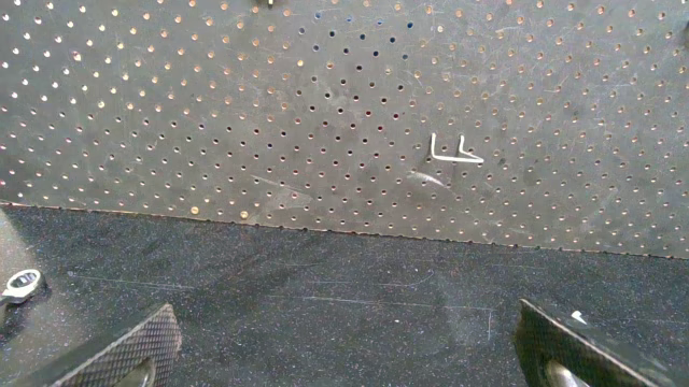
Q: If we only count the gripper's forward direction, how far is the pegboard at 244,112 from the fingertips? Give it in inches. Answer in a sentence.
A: In the pointing direction, the distance still to close between the jaws and the pegboard at 244,112 is 9.8 inches.
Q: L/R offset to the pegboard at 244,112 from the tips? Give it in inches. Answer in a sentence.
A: To be in line with the pegboard at 244,112, the fingertips should slide 4.0 inches to the left.
